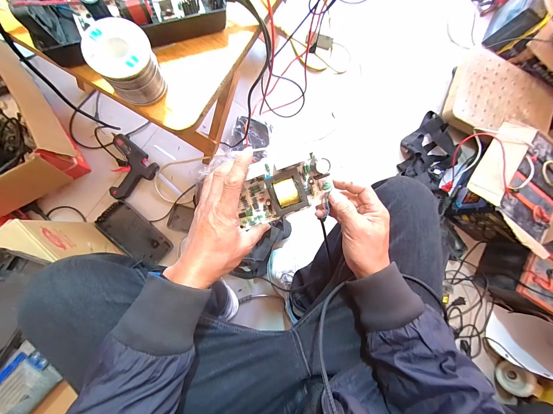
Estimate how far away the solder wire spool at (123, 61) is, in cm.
22.6
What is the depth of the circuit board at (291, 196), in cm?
33.9
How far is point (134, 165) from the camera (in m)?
0.739
